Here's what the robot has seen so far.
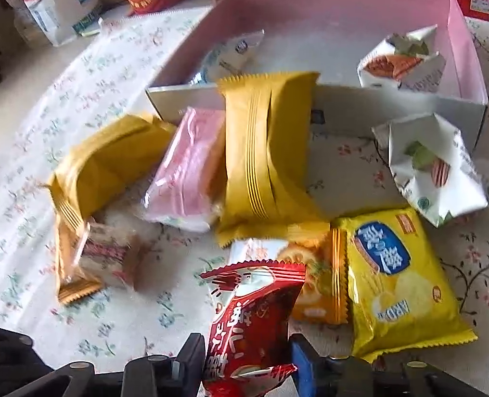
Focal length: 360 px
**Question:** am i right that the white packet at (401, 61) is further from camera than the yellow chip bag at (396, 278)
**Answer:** yes

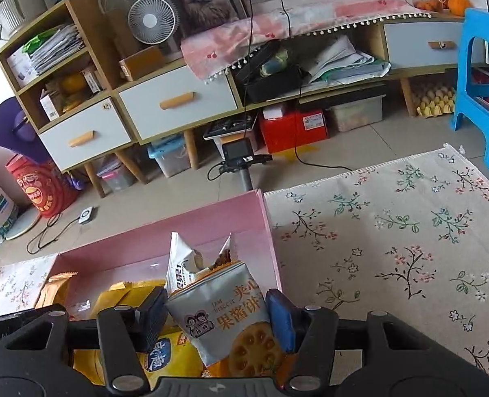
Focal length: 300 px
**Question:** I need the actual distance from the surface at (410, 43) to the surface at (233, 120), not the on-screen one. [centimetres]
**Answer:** 68.7

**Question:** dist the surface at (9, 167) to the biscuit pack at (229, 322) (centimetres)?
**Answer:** 147.0

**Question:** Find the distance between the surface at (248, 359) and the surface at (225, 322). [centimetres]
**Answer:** 2.0

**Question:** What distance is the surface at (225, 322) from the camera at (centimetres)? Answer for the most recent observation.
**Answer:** 11.8

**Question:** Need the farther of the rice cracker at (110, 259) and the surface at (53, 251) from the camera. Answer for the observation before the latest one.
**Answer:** surface at (53, 251)

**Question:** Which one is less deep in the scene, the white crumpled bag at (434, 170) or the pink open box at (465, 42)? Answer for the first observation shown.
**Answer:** white crumpled bag

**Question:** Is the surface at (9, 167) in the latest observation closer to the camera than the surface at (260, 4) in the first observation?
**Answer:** no

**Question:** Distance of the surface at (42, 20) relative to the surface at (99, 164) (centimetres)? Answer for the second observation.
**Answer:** 63.6

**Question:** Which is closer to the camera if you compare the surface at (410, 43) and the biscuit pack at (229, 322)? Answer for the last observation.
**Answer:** biscuit pack at (229, 322)

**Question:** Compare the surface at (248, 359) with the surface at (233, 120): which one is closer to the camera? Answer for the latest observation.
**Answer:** surface at (248, 359)

